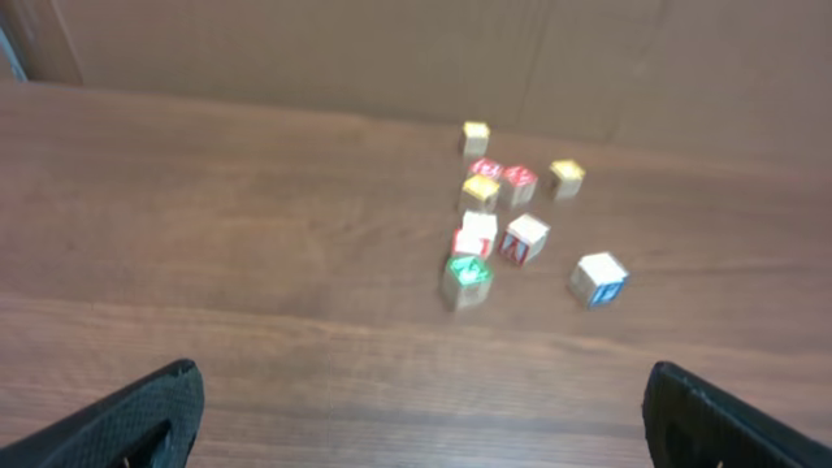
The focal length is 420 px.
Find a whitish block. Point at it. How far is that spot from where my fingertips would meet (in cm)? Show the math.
Where the fingertips would meet: at (413, 384), depth ≈ 9.5 cm
Whitish block: at (599, 274), depth ≈ 36.6 cm
Ahead = object depth - fingertip depth = 36.6 - 9.5 = 27.1 cm
Right of the fingertips ≈ 15.9 cm
Down from the fingertips ≈ 0.1 cm
Total distance = √(ahead² + right² + down²) = √(27.1² + 15.9² + 0.1²) = 31.4 cm
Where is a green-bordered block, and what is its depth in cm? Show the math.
Location: (466, 281)
Edges: (467, 256), (467, 306)
Span in pixels = 306 - 256 = 50 px
True span ≈ 4.1 cm
Depth = focal length · true span / span in pixels = 420 · 4.1 / 50 = 34.4 cm
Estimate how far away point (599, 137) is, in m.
0.642
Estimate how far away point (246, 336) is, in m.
0.314
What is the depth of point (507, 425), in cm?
28.4
